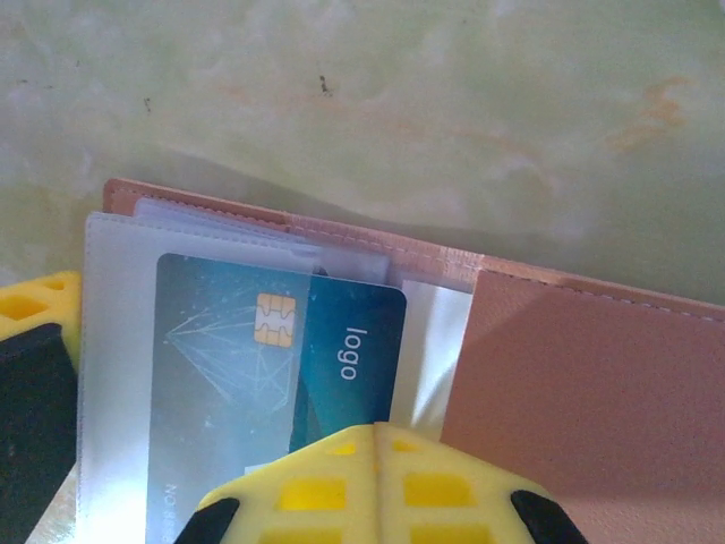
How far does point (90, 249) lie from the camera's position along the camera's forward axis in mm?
96

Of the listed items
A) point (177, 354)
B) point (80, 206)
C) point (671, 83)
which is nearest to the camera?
point (671, 83)

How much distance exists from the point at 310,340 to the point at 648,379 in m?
0.065

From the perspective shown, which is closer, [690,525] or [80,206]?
[690,525]

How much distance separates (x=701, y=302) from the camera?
0.077 meters

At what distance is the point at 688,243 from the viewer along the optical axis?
7.7 centimetres

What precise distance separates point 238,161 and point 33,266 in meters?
0.086

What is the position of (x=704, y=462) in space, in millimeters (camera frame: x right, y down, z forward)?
(62, 35, 80)

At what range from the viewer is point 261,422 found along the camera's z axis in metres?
0.096

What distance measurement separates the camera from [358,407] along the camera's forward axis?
0.307 ft

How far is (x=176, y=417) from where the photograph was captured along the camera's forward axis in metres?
0.099

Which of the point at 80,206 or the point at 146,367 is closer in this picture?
the point at 146,367

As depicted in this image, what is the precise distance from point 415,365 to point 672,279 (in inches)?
1.98

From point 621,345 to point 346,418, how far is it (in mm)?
56

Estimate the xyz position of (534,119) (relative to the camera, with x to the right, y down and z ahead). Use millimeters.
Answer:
(32, -29, 84)

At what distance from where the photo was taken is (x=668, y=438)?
0.081 metres

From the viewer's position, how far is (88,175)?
0.128m
